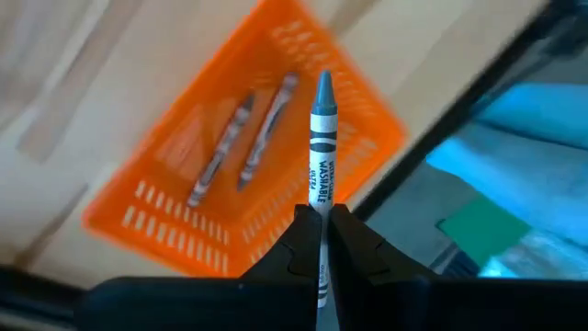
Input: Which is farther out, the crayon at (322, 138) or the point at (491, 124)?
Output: The point at (491, 124).
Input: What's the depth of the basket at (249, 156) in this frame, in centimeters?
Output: 22 cm.
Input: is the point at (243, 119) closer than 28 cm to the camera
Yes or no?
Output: Yes.
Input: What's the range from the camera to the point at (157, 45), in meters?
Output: 0.17 m.
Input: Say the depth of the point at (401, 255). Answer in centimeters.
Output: 7 cm.
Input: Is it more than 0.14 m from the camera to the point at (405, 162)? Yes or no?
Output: Yes.
